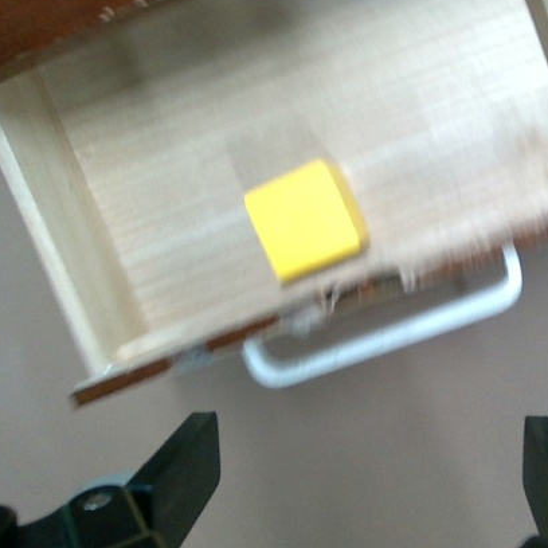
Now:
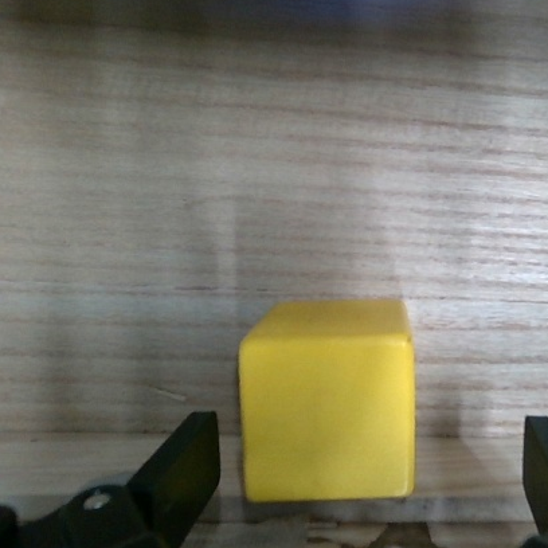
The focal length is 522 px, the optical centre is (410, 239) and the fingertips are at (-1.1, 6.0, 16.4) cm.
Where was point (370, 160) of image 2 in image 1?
[286, 96]
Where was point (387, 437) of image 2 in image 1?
[334, 217]
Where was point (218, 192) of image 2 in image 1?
[216, 148]
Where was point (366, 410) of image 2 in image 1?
[317, 207]
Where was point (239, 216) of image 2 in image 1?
[232, 156]
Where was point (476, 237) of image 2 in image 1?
[361, 110]
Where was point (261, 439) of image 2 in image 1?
[270, 244]
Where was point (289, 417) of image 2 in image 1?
[280, 226]
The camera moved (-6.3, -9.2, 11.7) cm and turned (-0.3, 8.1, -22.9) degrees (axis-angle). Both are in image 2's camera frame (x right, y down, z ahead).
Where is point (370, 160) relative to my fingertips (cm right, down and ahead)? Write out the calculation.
Same point in image 1: (286, 96)
Lens distortion: small
With the camera's turn undone = (286, 96) rotated by (0.3, -8.1, 22.9) degrees = (277, 35)
Disparity in y = 35 - 160 = -125 px
Pixels from centre = 35 - 239 = -204 px
Depth = (focal length · move down - pixels from centre · move ahead) / disparity = (522 · (-9.2) - (-204) · 11.7) / (-125) = (-4802.4 - (-2386.8)) / (-125) = -2415.6 / (-125) = 19.3 cm
Right of the camera = (x - centre x) · depth / focal length = (370 - 410) · 19.3 / 522 = -1.5 cm
Down from the camera = (y - centre y) · depth / focal length = (160 - 239) · 19.3 / 522 = -2.9 cm
Offset = (right, down, depth) - fingertips = (-1.5, -2.9, 19.3) - (-1.1, 6.0, 16.4) = (-0.4, -8.9, 2.9) cm
If I closed now, would that point be between the fingertips? no
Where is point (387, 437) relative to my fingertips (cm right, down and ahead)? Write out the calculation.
Same point in image 1: (334, 217)
Lens distortion: small
With the camera's turn undone = (334, 217) rotated by (0.3, -8.1, 22.9) degrees = (274, 170)
Disparity in y = 170 - 437 = -267 px
Pixels from centre = 170 - 239 = -69 px
Depth = (focal length · move down - pixels from centre · move ahead) / disparity = (522 · (-9.2) - (-69) · 11.7) / (-267) = (-4802.4 - (-807.3)) / (-267) = -3995.1 / (-267) = 15.0 cm
Right of the camera = (x - centre x) · depth / focal length = (387 - 410) · 15.0 / 522 = -0.7 cm
Down from the camera = (y - centre y) · depth / focal length = (437 - 239) · 15.0 / 522 = 5.7 cm
Offset = (right, down, depth) - fingertips = (-0.7, 5.7, 15.0) - (-1.1, 6.0, 16.4) = (0.4, -0.3, -1.4) cm
If I closed now, would that point be between the fingertips? yes
